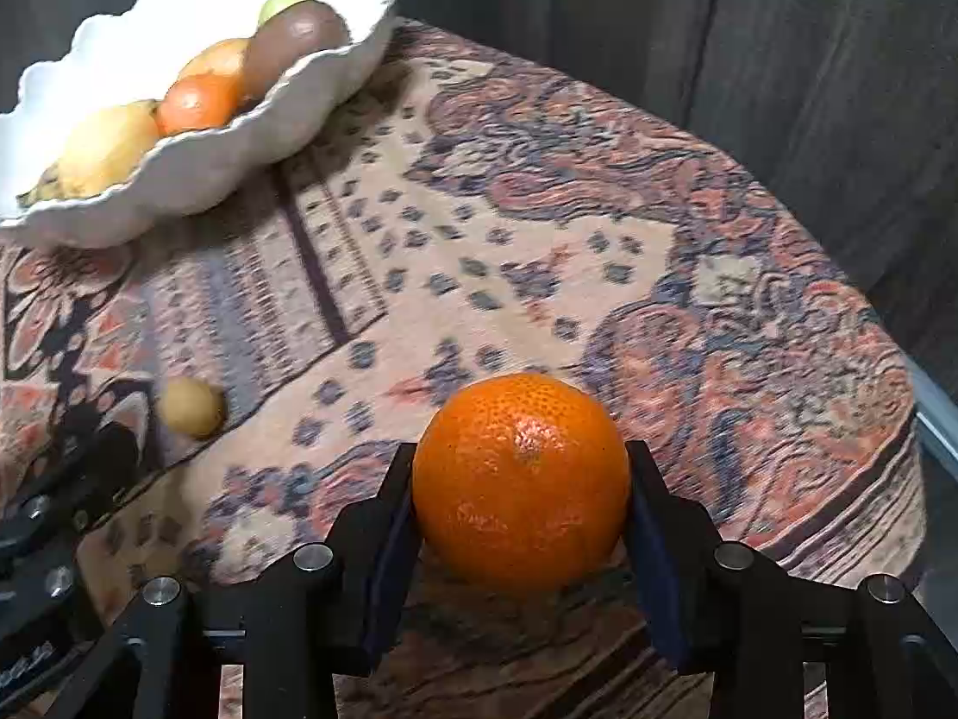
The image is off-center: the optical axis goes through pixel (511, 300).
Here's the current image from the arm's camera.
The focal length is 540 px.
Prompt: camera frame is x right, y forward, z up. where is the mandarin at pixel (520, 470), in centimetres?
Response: (0.0, 8.9, -2.7)

